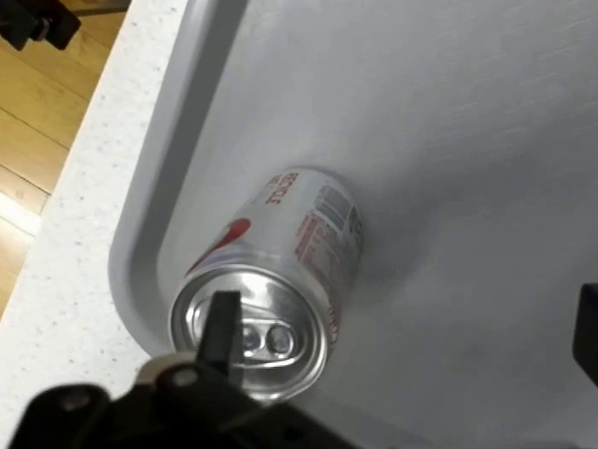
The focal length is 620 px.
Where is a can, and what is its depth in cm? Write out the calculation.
Position in the image: (288, 239)
Edges: (216, 239), (340, 317)
Size in the image = sqrt((340 - 216)^2 + (317 - 239)^2) = 146 px
Real size: about 5.1 cm
Distance = focal length * real size / size in the image = 620 * 5.1 / 146 = 21.7 cm
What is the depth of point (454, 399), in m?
0.324
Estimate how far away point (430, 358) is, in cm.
31.7
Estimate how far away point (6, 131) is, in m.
1.308
